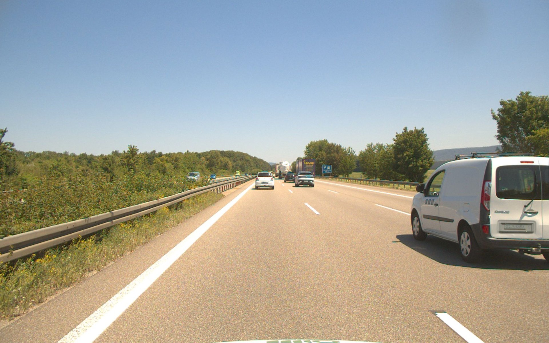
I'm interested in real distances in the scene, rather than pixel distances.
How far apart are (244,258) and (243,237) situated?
2473 millimetres

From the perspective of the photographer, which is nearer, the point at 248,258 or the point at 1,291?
the point at 1,291

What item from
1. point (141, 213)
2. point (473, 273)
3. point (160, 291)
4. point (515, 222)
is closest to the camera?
point (160, 291)

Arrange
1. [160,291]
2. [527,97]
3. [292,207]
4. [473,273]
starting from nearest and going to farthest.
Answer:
1. [160,291]
2. [473,273]
3. [292,207]
4. [527,97]

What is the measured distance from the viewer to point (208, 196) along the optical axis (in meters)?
24.0

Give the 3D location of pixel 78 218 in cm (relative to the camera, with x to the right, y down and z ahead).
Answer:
(-333, 80, 768)

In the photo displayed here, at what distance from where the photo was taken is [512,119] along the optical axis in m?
33.5

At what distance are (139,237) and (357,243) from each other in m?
4.71

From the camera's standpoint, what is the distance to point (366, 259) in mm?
8160

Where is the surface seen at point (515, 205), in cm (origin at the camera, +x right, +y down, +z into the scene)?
(345, 51, 675)

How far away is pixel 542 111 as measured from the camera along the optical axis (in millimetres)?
32934

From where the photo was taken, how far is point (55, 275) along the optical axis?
20.3 ft

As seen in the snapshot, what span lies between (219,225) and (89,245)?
6.39 m

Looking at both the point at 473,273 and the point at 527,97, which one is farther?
the point at 527,97

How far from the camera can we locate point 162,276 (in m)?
6.79

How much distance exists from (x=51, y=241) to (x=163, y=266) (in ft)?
5.89

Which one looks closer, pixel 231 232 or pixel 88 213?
pixel 88 213

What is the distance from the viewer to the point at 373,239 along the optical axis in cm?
1063

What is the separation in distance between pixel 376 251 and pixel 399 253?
1.49 feet

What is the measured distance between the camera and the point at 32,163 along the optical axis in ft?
176

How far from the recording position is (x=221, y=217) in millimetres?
15367

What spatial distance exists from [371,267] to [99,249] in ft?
14.2

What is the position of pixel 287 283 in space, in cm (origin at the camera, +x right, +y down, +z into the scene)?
(12, 156, 655)
